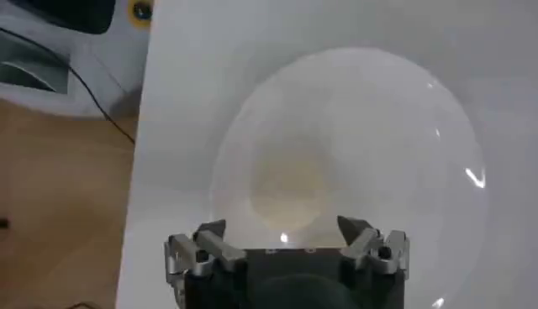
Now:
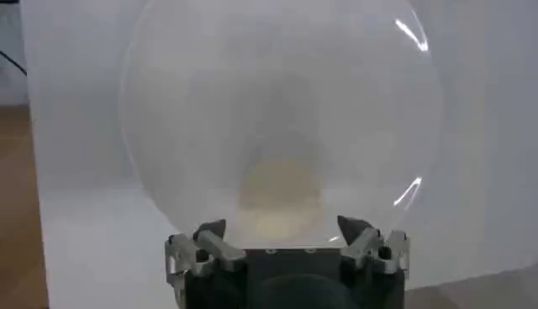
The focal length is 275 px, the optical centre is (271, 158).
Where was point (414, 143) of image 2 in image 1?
[454, 237]
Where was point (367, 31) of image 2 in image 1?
[425, 134]
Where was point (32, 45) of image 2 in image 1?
[149, 116]
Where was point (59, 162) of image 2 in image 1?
[148, 214]
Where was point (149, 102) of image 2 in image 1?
[232, 174]
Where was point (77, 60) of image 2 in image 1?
[181, 131]
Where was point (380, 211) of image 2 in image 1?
[415, 296]
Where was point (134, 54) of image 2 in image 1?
[228, 133]
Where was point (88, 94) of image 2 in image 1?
[184, 160]
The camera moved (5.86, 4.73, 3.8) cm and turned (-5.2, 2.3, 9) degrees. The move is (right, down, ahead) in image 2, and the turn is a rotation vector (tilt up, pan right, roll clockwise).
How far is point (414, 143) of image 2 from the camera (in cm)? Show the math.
In image 1: (454, 237)
Lens distortion: small
Without the rotation = (454, 237) rotated by (5.2, -2.3, -9) degrees = (443, 182)
Disparity in y = 182 − 143 = 39 px
Pixels from centre = 182 − 158 = 24 px
Depth = (focal length × move down − pixels from centre × move ahead) ÷ disparity = (275 × 4.73 − 24 × 3.8) ÷ 39 = (1300.75 − 91.2) ÷ 39 = 1209.55 ÷ 39 = 31.0 cm
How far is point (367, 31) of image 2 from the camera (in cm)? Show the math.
In image 1: (425, 134)
Lens distortion: small
Without the rotation = (425, 134) rotated by (5.2, -2.3, -9) degrees = (406, 86)
Disparity in y = 86 − 31 = 55 px
Pixels from centre = 86 − 158 = -72 px
Depth = (focal length × move down − pixels from centre × move ahead) ÷ disparity = (275 × 4.73 − (-72) × 3.8) ÷ 55 = (1300.75 − (-273.6)) ÷ 55 = 1574.35 ÷ 55 = 28.6 cm
